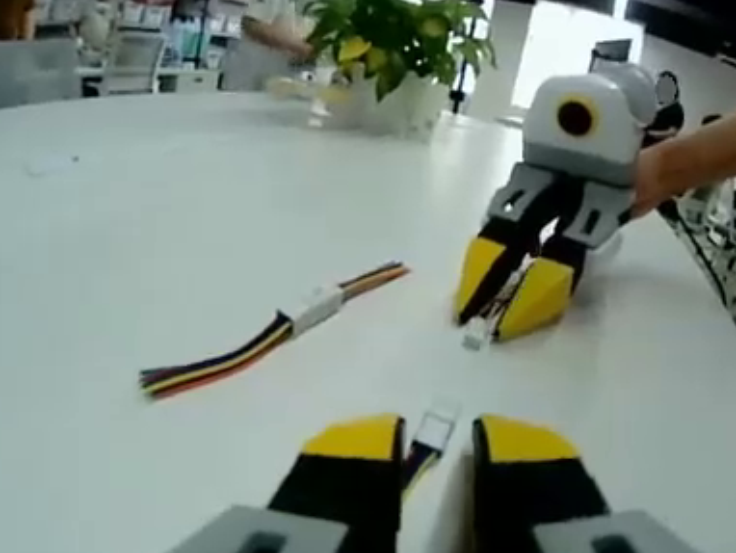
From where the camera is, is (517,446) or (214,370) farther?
(214,370)

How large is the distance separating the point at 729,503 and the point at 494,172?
55.9 centimetres

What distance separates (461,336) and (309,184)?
9.59 inches

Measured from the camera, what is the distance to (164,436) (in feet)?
0.368

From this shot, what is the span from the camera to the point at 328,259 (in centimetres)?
24.4

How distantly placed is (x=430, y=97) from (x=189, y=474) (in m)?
0.720

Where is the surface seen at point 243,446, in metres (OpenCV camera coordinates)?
(-0.041, 0.054, 0.117)

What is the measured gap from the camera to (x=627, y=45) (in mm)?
2024

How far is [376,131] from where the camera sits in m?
0.726

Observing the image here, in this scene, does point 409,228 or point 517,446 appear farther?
point 409,228

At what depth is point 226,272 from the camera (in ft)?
0.686

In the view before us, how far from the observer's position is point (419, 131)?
72.4 centimetres

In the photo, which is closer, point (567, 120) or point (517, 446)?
point (517, 446)

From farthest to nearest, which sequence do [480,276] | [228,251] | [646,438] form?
[228,251], [480,276], [646,438]

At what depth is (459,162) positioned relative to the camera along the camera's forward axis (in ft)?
2.007

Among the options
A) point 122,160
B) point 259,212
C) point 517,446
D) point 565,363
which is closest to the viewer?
point 517,446

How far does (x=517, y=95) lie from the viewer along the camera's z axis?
15.256 feet

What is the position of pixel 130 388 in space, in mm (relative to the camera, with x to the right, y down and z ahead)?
(-88, 42, 125)

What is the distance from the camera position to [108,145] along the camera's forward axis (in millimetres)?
408

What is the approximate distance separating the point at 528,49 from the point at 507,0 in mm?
807

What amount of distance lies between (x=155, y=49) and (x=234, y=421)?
352.7cm

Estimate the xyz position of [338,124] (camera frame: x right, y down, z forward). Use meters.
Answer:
(-0.063, -0.281, 0.723)

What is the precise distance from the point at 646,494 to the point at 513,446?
0.227ft
